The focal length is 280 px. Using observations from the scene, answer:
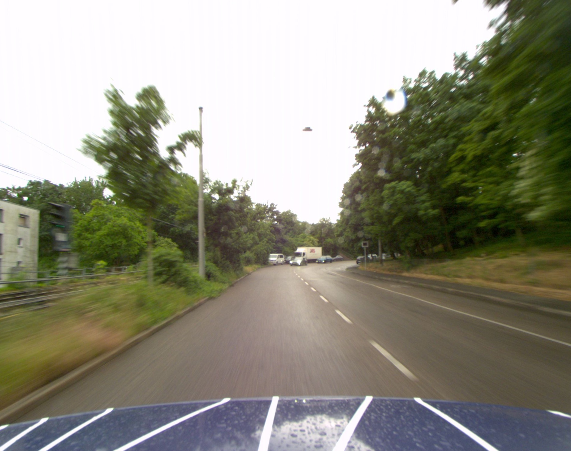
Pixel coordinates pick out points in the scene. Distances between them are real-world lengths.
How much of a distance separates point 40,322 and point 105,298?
149cm

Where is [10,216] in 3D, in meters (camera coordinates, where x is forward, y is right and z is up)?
(30.47, -31.09, 1.00)

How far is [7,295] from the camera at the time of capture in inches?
508

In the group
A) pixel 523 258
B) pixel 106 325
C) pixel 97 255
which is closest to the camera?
pixel 106 325

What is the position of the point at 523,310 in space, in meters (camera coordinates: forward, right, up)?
(8.25, 7.07, -2.55)

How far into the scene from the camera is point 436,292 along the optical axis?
12.8 m

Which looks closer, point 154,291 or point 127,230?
point 154,291

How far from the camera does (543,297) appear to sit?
9.43 metres

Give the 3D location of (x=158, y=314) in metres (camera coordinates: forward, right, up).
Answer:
(6.80, -3.30, -2.28)

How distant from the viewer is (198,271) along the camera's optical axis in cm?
1374

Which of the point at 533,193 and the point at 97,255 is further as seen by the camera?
the point at 97,255

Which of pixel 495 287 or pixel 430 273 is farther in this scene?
pixel 430 273

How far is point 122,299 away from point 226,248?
12873 mm

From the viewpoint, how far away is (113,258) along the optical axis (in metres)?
41.1

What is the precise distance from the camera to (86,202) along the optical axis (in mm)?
50786

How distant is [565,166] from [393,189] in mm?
10181

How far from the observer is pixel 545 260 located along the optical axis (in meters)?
11.9

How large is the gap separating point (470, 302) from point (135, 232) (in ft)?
133

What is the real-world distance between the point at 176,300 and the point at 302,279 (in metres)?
12.4

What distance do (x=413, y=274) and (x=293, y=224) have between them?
197 feet

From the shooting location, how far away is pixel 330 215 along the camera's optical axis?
75.5m

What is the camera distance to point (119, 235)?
3829cm

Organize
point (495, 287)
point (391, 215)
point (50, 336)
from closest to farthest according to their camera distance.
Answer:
point (50, 336), point (495, 287), point (391, 215)
